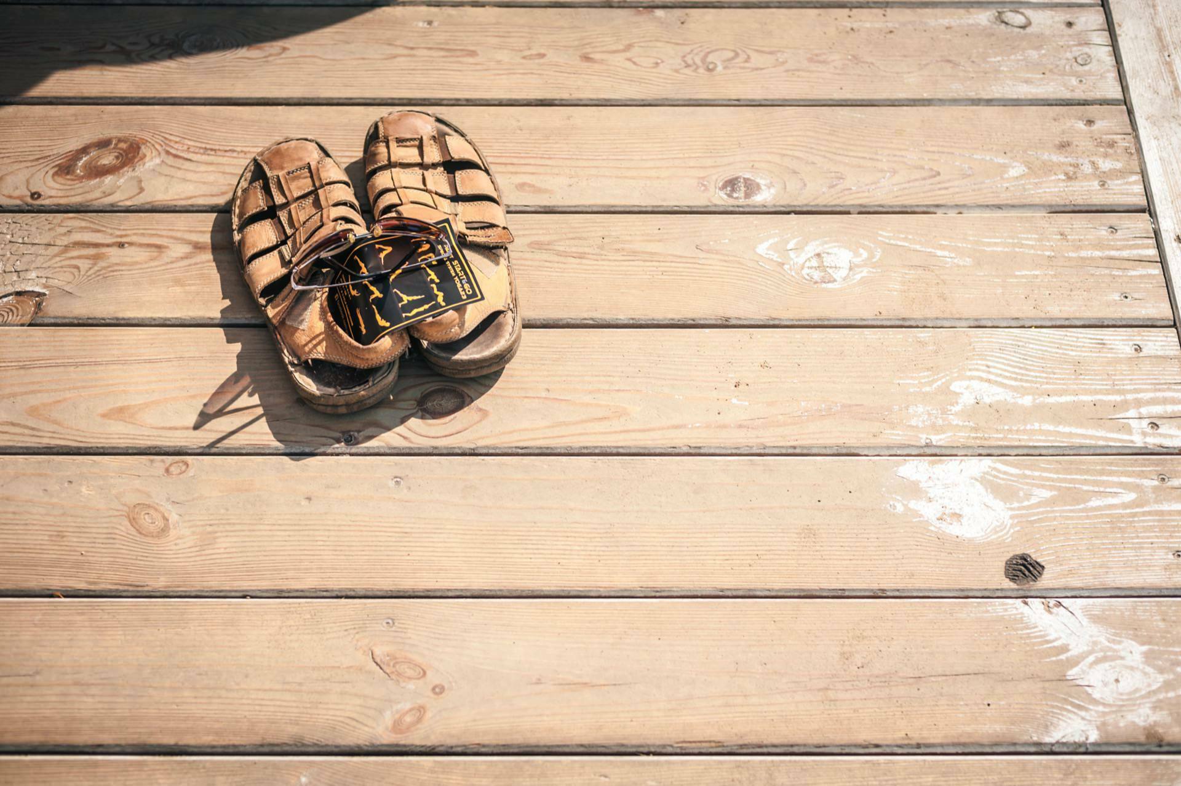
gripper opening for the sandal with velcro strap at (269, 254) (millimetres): 120
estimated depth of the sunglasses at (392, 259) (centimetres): 99.6
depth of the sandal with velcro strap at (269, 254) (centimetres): 104.1
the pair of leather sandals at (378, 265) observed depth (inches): 39.1
